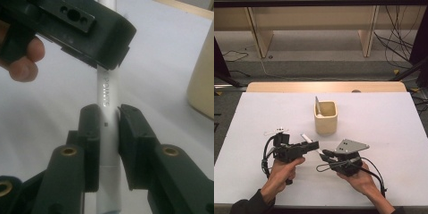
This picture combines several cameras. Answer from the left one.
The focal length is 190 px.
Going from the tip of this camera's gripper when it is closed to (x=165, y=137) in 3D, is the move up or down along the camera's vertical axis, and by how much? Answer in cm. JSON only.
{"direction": "down", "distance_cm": 2.5}

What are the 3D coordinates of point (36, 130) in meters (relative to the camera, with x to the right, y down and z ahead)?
(-0.076, 0.026, 0.205)

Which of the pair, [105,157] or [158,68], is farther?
[158,68]

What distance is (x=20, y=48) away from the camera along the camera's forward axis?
0.452ft

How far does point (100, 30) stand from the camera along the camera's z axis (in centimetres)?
9.2

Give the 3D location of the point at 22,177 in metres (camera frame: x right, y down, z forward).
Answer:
(-0.076, 0.064, 0.168)

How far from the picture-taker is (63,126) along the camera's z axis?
209 millimetres

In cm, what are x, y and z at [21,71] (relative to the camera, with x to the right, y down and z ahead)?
(-6.5, -2.7, 14.3)

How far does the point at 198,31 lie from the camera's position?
362mm

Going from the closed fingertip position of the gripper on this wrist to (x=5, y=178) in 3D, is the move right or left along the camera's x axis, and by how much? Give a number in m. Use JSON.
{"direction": "left", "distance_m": 0.030}

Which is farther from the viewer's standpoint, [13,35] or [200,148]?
[200,148]

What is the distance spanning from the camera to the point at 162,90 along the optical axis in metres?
0.251

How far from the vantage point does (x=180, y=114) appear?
8.76 inches

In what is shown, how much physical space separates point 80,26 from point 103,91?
33mm

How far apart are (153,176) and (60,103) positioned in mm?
181

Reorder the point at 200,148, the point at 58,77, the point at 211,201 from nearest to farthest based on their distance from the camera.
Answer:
the point at 211,201
the point at 200,148
the point at 58,77

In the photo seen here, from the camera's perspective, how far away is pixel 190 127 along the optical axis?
0.209 metres

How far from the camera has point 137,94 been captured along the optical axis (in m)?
0.244

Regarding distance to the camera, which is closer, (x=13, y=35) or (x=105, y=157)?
(x=105, y=157)

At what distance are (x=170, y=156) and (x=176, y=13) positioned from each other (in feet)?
1.425

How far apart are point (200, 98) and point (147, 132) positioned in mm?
160

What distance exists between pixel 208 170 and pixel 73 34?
0.533 ft

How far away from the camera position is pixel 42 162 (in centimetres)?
17.9

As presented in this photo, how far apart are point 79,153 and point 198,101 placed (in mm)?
184

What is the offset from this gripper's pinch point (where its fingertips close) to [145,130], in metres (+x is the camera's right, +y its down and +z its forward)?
(0.014, 0.002, -0.040)

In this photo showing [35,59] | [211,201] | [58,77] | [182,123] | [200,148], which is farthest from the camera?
[58,77]

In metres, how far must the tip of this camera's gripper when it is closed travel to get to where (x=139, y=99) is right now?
0.133
